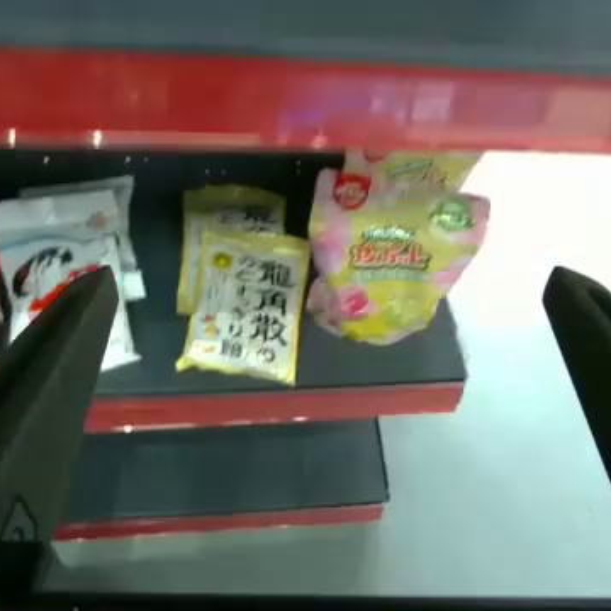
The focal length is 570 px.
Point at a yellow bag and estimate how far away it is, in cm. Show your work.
Pixel: (255, 263)
Opposite edges: (201, 298), (300, 312)
Span in pixels = √((300 − 201)² + (312 − 298)²) = 100 px
Physical span ≈ 11.6 cm
Depth = focal length × physical span / span in pixels = 570 × 11.6 / 100 = 66.1 cm
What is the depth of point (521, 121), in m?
0.29
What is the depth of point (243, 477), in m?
0.99
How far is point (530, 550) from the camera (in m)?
1.13
